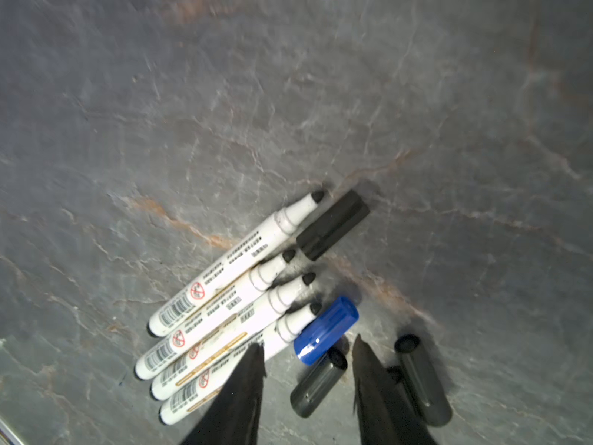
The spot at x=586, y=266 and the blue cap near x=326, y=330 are 4.3 inches apart.
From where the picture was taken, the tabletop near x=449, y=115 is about 3.9 inches away.
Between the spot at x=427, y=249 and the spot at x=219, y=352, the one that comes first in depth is the spot at x=427, y=249.
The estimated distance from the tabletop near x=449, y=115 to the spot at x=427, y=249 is 2.1 inches.
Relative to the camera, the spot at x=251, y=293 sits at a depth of 5.0 inches.
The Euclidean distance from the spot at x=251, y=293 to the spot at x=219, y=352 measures 1.5 inches.
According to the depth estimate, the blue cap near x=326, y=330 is 4.7 inches from the camera.
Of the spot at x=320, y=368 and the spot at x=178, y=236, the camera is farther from the spot at x=178, y=236.
